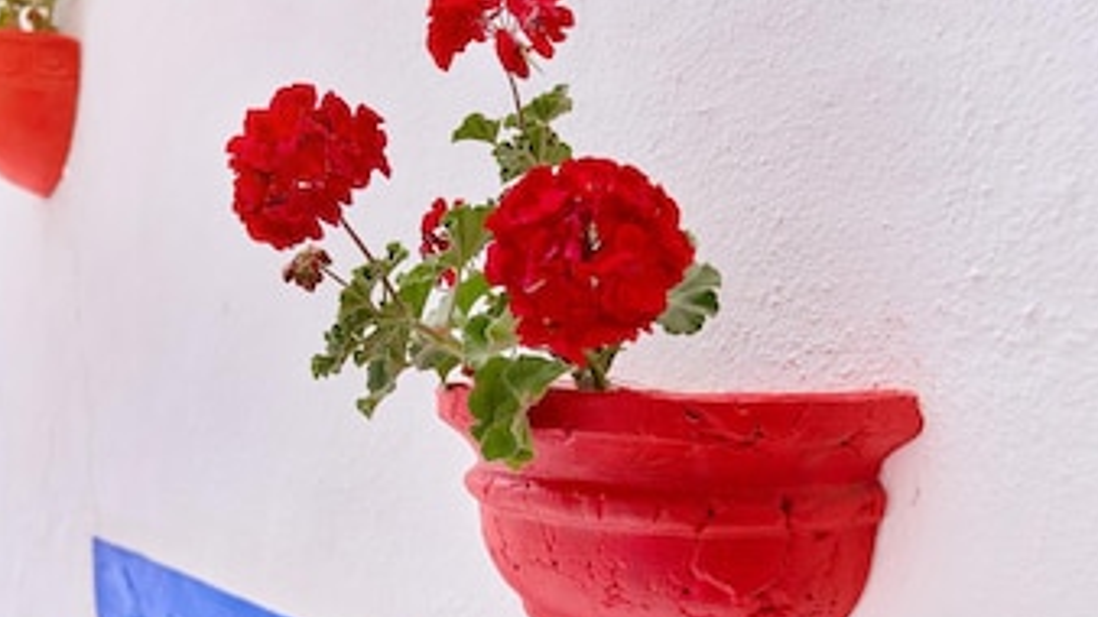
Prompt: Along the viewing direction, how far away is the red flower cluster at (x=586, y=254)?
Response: about 86.2 centimetres

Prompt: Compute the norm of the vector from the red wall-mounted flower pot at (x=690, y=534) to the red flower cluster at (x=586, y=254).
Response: about 20.6 centimetres

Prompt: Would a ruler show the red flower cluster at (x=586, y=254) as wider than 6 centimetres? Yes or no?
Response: yes

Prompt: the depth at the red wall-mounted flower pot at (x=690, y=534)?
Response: about 94.3 centimetres

